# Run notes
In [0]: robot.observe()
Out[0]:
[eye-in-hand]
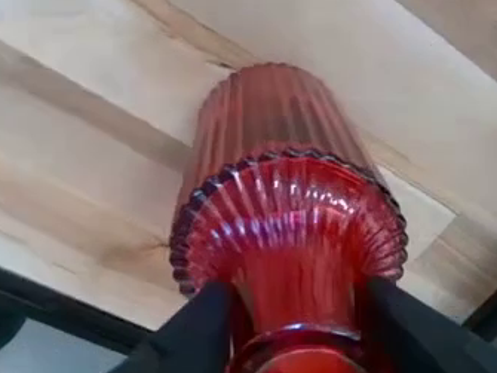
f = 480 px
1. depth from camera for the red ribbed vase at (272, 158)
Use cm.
10.7
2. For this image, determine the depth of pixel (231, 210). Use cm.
10.6
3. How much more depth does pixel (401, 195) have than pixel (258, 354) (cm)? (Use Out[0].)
13.7
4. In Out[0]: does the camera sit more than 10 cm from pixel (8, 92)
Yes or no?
Yes.
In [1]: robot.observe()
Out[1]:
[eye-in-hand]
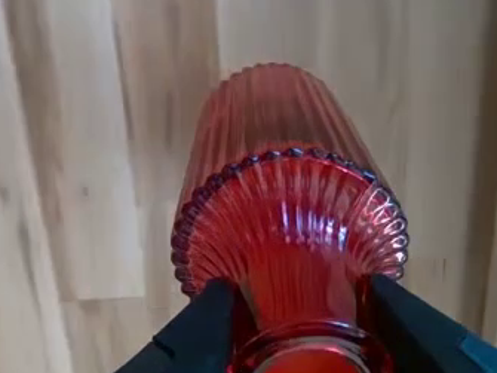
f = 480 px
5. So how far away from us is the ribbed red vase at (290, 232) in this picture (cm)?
9.9
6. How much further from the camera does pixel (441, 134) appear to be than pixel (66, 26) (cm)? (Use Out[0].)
2.9
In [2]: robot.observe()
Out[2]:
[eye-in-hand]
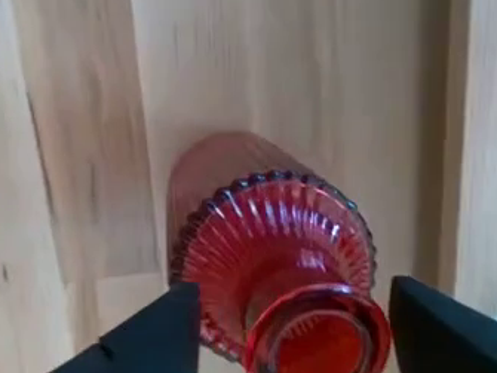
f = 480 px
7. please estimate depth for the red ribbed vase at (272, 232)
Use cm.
11.4
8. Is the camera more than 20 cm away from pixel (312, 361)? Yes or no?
No.
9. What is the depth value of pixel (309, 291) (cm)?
9.2
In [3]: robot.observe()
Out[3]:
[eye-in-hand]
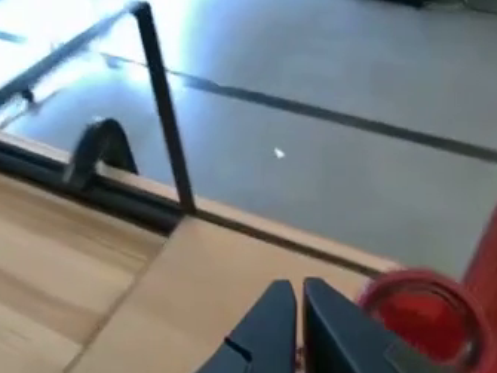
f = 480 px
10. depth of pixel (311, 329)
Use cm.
8.5
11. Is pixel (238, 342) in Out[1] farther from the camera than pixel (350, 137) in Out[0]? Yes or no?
No.
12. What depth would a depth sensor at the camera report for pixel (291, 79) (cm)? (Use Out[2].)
20.8
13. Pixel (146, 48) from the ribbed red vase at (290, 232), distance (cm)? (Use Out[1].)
14.3
